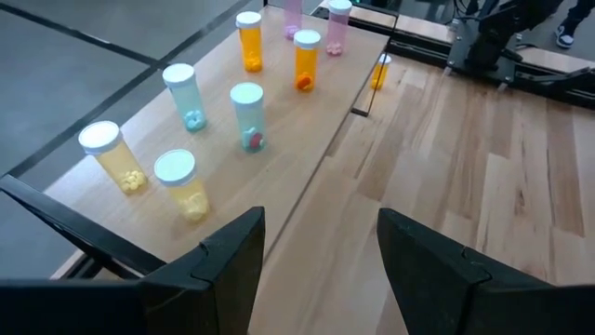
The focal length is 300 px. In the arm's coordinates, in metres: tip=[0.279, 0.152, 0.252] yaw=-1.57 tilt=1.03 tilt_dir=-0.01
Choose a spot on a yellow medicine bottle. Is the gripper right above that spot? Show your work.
Yellow medicine bottle: pixel (307, 37)
Spot straight below the gripper: below the image
Gap right in the image ≈ -0.001 m
Gap up in the image ≈ 0.236 m
Image right, in the arm's axes = (cos(yaw), sin(yaw)) = (cos(-1.57), sin(-1.57)) = (0.001, -1.000)
Image up, in the arm's axes = (-sin(yaw), cos(yaw)) = (1.000, 0.001)
Move = gap right · image right + gap up · image up = -0.001 · (0.001, -1.000) + 0.236 · (1.000, 0.001) = (0.236, 0.001) m
Goal = tip + move = (0.279, 0.152) + (0.236, 0.001) = (0.515, 0.153) m
Length of the move = √(0.236² + 0.001²) = 0.236 m
Lined up (within 0.02 m)? 0.236 ≥ 0.02, so no
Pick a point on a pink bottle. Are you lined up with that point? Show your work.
Pink bottle: pixel (337, 15)
Spot straight below the gripper: below the image
Gap right in the image ≈ 0.036 m
Gap up in the image ≈ 0.305 m
Image right, in the arm's axes = (cos(yaw), sin(yaw)) = (cos(-1.57), sin(-1.57)) = (0.001, -1.000)
Image up, in the arm's axes = (-sin(yaw), cos(yaw)) = (1.000, 0.001)
Move = gap right · image right + gap up · image up = 0.036 · (0.001, -1.000) + 0.305 · (1.000, 0.001) = (0.305, -0.036) m
Goal = tip + move = (0.279, 0.152) + (0.305, -0.036) = (0.584, 0.116) m
Length of the move = √(0.305² + (-0.036)²) = 0.307 m
Lined up (within 0.02 m)? 0.307 ≥ 0.02, so no
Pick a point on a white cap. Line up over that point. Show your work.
White cap: pixel (99, 136)
Spot straight below the gripper: below the image
Gap right in the image ≈ -0.149 m
Gap up in the image ≈ 0.096 m
Image right, in the arm's axes = (cos(yaw), sin(yaw)) = (cos(-1.57), sin(-1.57)) = (0.001, -1.000)
Image up, in the arm's axes = (-sin(yaw), cos(yaw)) = (1.000, 0.001)
Move = gap right · image right + gap up · image up = -0.149 · (0.001, -1.000) + 0.096 · (1.000, 0.001) = (0.096, 0.149) m
Goal = tip + move = (0.279, 0.152) + (0.096, 0.149) = (0.375, 0.301) m
Length of the move = √(0.096² + 0.149²) = 0.177 m
Lined up before the move (within 0.02 m)? 0.177 ≥ 0.02, so no
